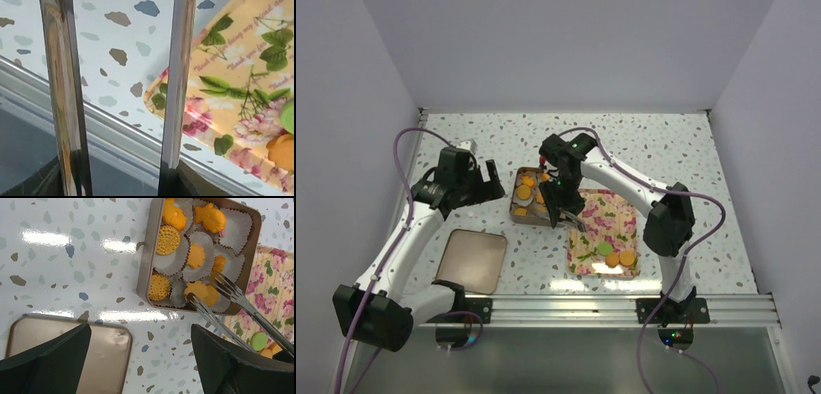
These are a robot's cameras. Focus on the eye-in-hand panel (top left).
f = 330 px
Measured from the camera, the floral tray at (248, 89) is 26.3cm away.
To be in line with the floral tray at (248, 89), the fingertips should slide 10.3cm to the right.
